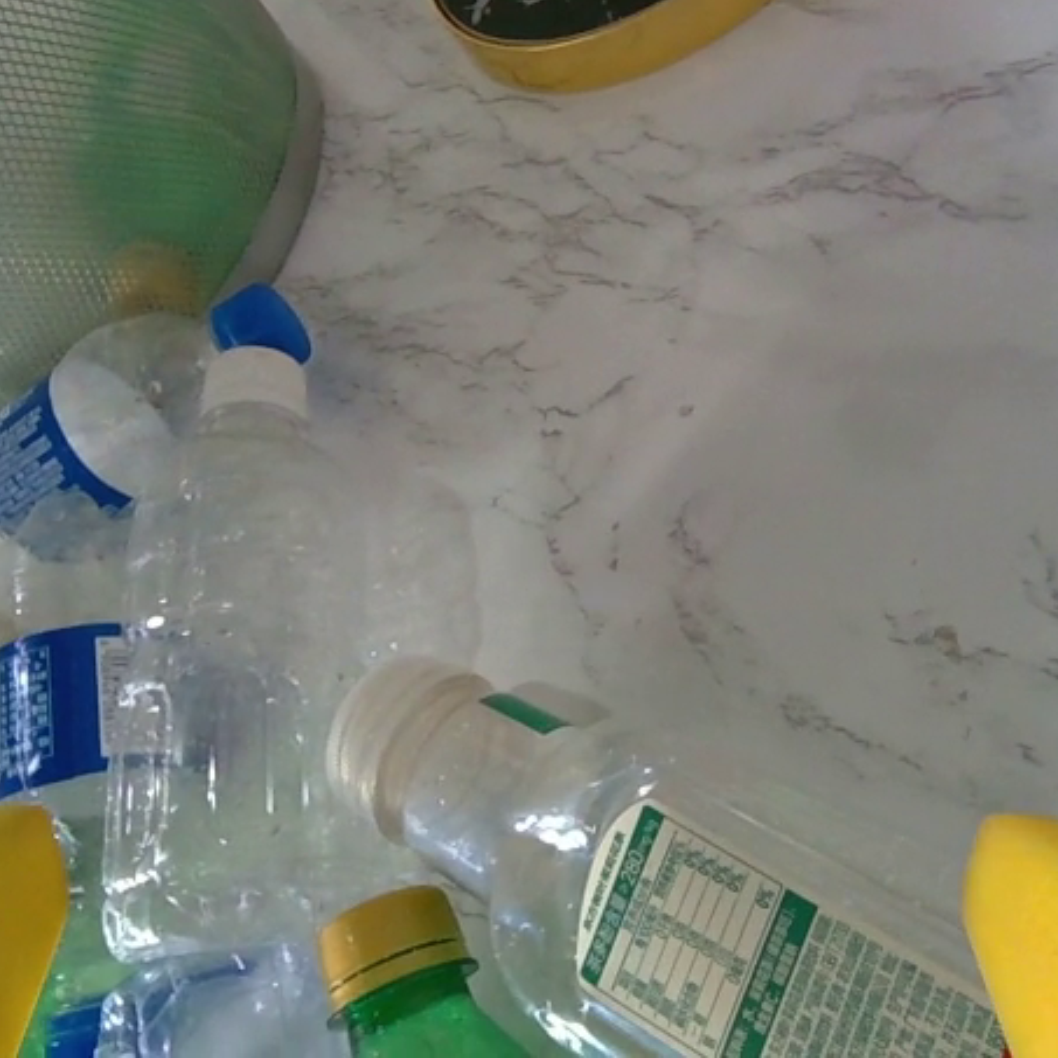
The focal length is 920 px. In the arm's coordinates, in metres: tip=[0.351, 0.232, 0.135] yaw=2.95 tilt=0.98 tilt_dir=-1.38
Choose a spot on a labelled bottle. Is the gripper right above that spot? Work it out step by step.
Labelled bottle: at (673, 919)
Going straight down, the gripper lands at: (705, 888)
Gap right in the image ≈ -0.005 m
Gap up in the image ≈ -0.004 m
Image right, in the arm's axes = (cos(yaw), sin(yaw)) = (cos(2.95), sin(2.95)) = (-0.982, 0.190)
Image up, in the arm's axes = (-sin(yaw), cos(yaw)) = (-0.190, -0.982)
Move = gap right · image right + gap up · image up = -0.005 · (-0.982, 0.190) + (-0.004) · (-0.190, -0.982) = (0.006, 0.003) m
Target = tip + move = (0.351, 0.232) + (0.006, 0.003) = (0.357, 0.235) m
Distance to move = √(0.006² + 0.003²) = 0.007 m
Lined up (within 0.02 m)? 0.007 < 0.02, so yes
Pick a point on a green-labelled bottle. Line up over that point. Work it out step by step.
Green-labelled bottle: at (398, 965)
Going straight down, the gripper lands at: (705, 888)
Gap right in the image ≈ -0.070 m
Gap up in the image ≈ -0.013 m
Image right, in the arm's axes = (cos(yaw), sin(yaw)) = (cos(2.95), sin(2.95)) = (-0.982, 0.190)
Image up, in the arm's axes = (-sin(yaw), cos(yaw)) = (-0.190, -0.982)
Move = gap right · image right + gap up · image up = -0.070 · (-0.982, 0.190) + (-0.013) · (-0.190, -0.982) = (0.071, -0.001) m
Target = tip + move = (0.351, 0.232) + (0.071, -0.001) = (0.422, 0.231) m
Distance to move = √(0.071² + (-0.001)²) = 0.071 m
Already lined up (within 0.02 m)? 0.071 ≥ 0.02, so no
